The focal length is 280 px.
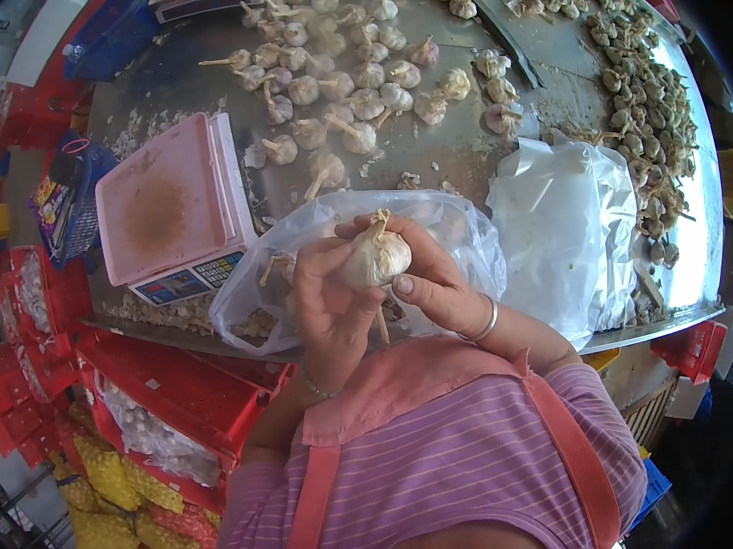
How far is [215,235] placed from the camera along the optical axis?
370 mm

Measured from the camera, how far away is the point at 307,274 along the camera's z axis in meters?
0.205

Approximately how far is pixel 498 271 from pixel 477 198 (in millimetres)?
135

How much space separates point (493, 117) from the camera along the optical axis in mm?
393

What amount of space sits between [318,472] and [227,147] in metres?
0.470

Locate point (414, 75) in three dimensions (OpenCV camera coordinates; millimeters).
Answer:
(91, -336, 387)

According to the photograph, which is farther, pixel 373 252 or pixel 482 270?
pixel 482 270

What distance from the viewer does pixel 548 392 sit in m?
0.198

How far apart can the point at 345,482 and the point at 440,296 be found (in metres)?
0.165

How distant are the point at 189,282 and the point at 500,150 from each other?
2.061 ft

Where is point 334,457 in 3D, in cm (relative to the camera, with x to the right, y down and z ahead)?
(-2.3, 15.1, 19.5)

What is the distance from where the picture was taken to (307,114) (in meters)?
0.449

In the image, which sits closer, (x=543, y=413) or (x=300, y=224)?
(x=543, y=413)

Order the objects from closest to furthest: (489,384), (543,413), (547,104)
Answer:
1. (543,413)
2. (489,384)
3. (547,104)

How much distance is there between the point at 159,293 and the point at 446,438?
1.899ft

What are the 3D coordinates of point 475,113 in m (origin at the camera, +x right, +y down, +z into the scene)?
(0.204, -0.288, 0.423)

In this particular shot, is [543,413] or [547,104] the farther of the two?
[547,104]

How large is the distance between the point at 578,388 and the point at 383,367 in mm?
214

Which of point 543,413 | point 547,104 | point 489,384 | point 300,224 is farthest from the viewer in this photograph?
point 547,104

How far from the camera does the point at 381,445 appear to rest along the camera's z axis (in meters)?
0.201

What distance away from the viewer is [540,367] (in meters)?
0.269

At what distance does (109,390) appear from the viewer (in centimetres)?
54.0

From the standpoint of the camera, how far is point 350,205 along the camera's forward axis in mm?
373
